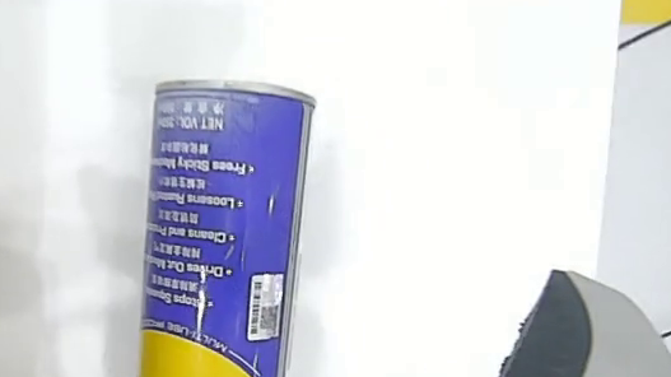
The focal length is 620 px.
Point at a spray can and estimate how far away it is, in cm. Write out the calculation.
Location: (215, 293)
Opposite edges: (143, 309), (289, 324)
Apparent size = √((289 - 143)² + (324 - 309)²) = 147 px
True size ≈ 6.0 cm
Depth = focal length · true size / apparent size = 620 · 6.0 / 147 = 25.3 cm
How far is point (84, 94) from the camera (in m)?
0.289
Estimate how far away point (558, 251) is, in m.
0.310
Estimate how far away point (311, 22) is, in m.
0.288
